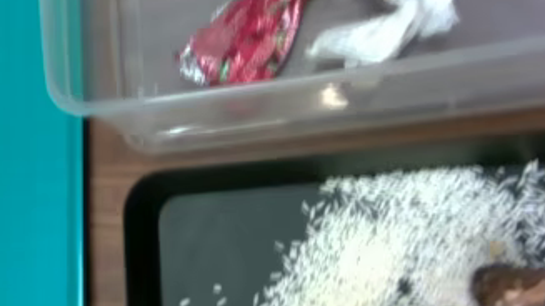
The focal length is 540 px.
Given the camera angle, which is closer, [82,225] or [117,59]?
[82,225]

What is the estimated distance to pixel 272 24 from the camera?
0.344 metres

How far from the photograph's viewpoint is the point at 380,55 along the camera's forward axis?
1.072 feet

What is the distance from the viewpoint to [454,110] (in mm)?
340

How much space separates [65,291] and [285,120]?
0.579ft

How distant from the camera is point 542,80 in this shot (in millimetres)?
323

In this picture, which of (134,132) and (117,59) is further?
(117,59)

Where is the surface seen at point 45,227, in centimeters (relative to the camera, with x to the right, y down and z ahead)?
(-15.1, 5.0, 34.2)

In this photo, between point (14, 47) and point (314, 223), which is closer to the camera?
point (314, 223)

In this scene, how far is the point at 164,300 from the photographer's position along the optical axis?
326 millimetres

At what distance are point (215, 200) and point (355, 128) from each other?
0.314 ft

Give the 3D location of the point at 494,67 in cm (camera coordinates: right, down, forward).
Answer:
(10.5, -4.2, 28.8)

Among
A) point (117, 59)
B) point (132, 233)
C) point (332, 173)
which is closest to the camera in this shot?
point (132, 233)

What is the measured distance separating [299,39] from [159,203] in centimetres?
13.8

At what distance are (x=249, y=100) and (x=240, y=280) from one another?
116 millimetres

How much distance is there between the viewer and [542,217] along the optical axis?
0.328 meters

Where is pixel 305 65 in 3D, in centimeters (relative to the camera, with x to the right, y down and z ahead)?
(1.9, -5.5, 35.0)

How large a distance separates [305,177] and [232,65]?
8.1 centimetres

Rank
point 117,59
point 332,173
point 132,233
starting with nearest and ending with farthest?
point 132,233
point 332,173
point 117,59

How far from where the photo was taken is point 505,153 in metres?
0.331

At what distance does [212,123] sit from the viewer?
0.329 m

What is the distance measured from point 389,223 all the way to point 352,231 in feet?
0.069

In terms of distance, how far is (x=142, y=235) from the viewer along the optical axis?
326mm
